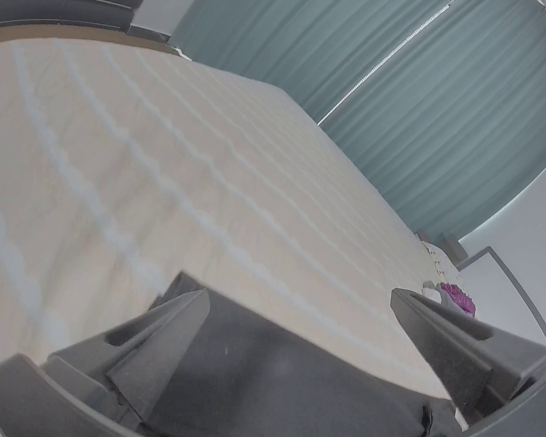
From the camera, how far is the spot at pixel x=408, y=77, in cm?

Around 102 centimeters.

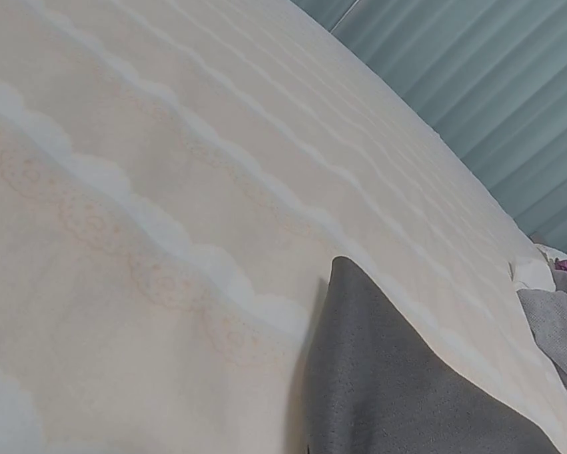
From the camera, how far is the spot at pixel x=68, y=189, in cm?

Around 11 centimeters.

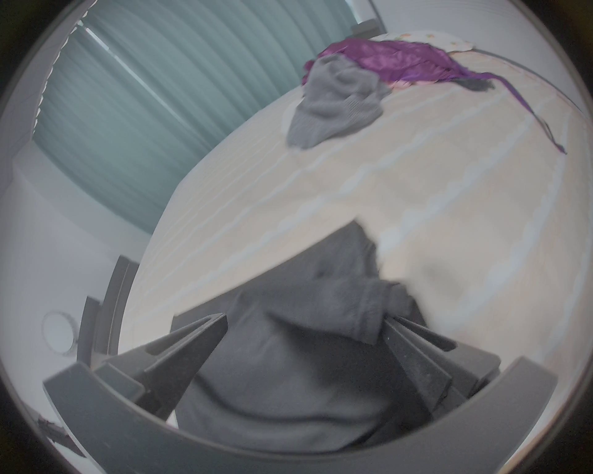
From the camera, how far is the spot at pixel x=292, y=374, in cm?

Around 10 centimeters.

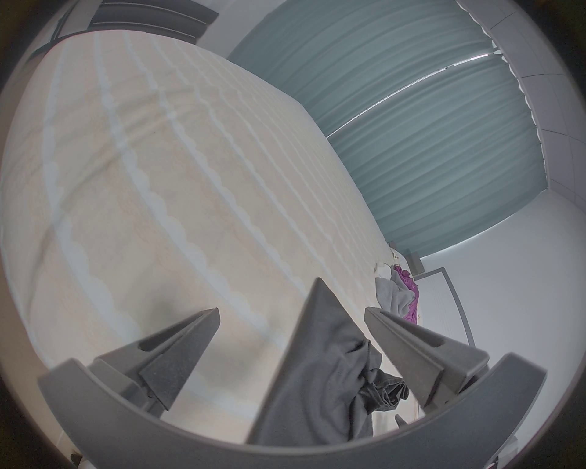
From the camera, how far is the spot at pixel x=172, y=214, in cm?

Around 12 centimeters.

